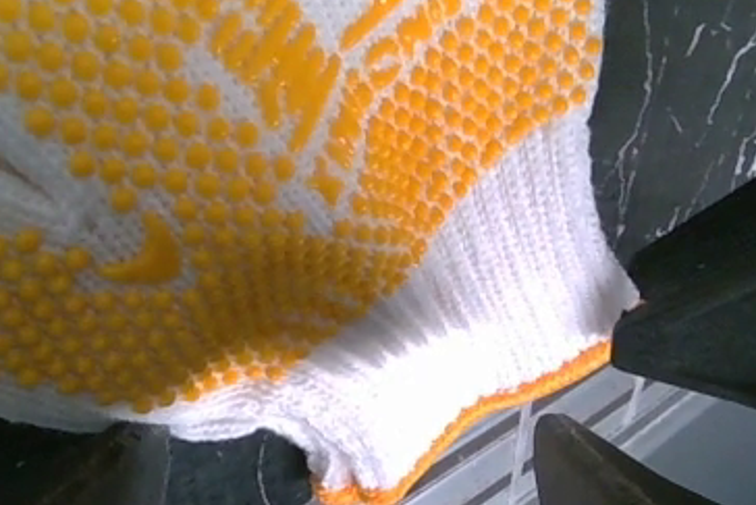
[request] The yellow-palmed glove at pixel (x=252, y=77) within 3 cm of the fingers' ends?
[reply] No.
